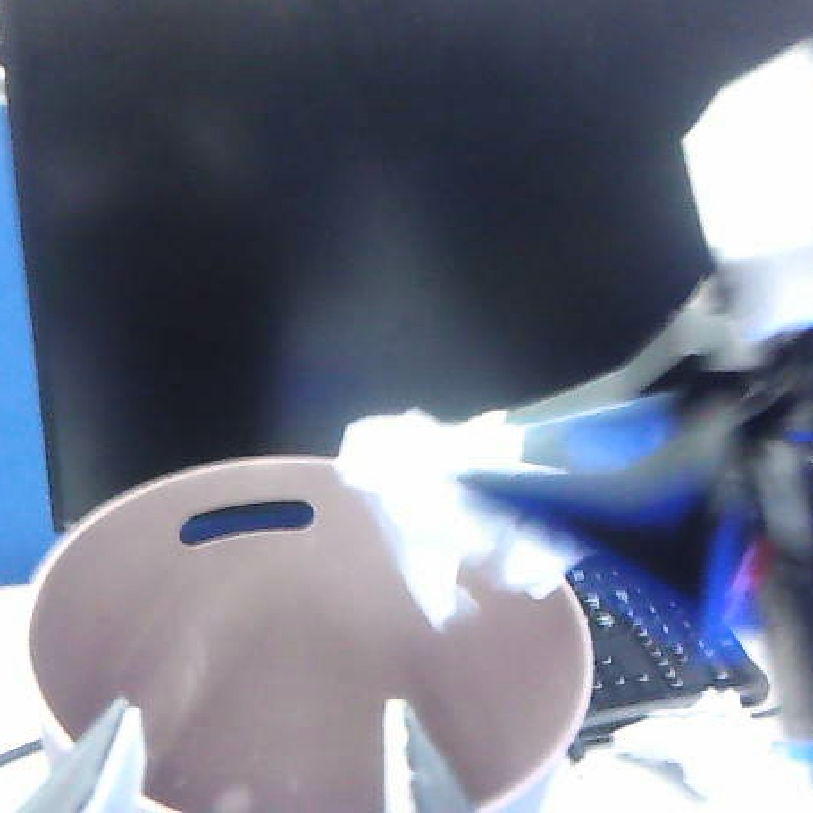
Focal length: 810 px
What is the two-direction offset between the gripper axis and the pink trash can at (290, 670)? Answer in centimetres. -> left: 2, down: 24
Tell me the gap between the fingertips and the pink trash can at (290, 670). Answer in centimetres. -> 33
